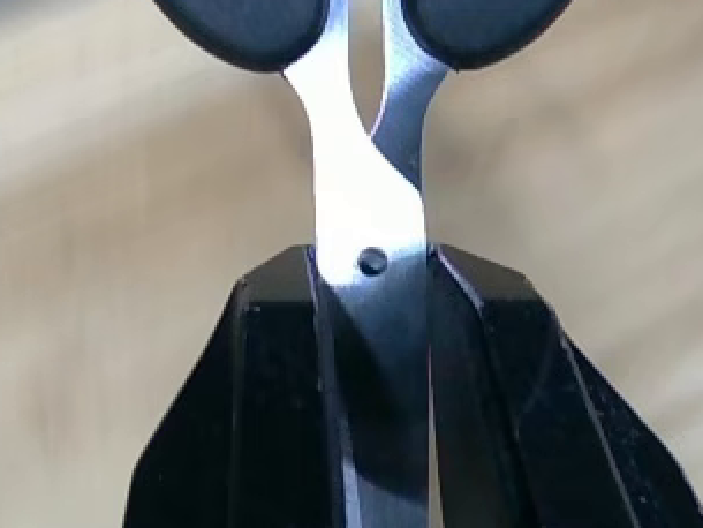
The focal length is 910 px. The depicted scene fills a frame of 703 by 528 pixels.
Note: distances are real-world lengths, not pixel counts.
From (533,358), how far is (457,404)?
0.011 meters

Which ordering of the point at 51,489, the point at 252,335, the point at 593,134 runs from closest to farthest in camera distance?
the point at 252,335 < the point at 51,489 < the point at 593,134

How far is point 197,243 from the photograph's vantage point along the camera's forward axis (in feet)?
0.798

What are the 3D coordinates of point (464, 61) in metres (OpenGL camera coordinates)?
(0.012, 0.022, -0.099)

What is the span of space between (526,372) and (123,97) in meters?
0.220

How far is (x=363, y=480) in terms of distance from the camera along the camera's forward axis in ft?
0.324

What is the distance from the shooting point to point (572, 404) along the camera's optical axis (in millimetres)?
74

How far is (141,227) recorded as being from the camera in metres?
0.246

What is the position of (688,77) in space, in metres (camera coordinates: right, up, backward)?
(0.097, 0.054, -0.266)

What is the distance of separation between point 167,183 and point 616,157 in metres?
0.124

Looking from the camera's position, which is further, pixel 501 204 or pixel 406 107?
pixel 501 204

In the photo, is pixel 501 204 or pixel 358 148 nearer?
pixel 358 148

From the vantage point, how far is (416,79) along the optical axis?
10.0cm

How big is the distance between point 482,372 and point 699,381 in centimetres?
15.9

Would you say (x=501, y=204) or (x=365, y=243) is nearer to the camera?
(x=365, y=243)

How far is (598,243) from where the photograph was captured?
24.0 centimetres

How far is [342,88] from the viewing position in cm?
9.9

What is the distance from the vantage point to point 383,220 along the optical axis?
0.328 feet

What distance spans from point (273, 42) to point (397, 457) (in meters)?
0.046

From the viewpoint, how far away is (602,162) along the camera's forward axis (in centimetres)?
25.2

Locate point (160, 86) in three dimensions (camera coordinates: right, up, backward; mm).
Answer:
(-58, 54, -273)

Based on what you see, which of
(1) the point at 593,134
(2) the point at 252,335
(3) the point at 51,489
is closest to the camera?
(2) the point at 252,335

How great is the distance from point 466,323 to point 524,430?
0.059ft
